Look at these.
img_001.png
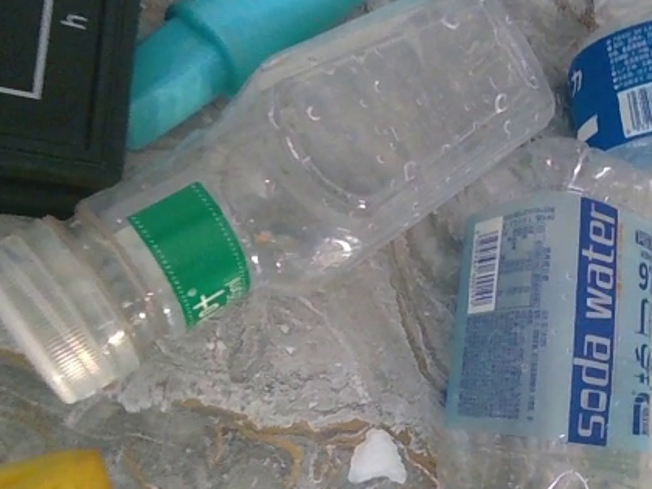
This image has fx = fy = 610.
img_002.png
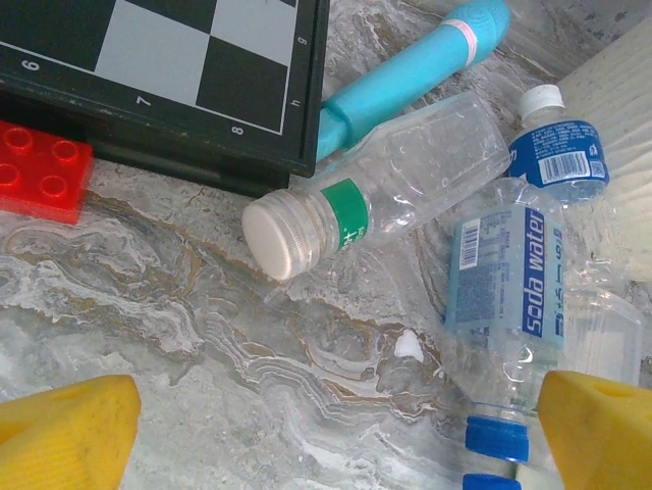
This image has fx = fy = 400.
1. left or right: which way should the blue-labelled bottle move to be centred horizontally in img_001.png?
left
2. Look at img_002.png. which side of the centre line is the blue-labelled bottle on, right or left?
right
